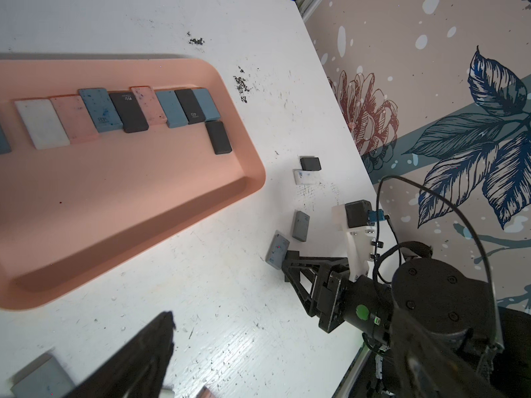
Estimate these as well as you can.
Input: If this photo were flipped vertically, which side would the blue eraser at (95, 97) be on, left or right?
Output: Left
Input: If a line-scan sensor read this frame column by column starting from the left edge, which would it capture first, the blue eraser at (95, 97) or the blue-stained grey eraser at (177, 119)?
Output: The blue eraser
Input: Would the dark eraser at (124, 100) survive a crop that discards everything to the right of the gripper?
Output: Yes
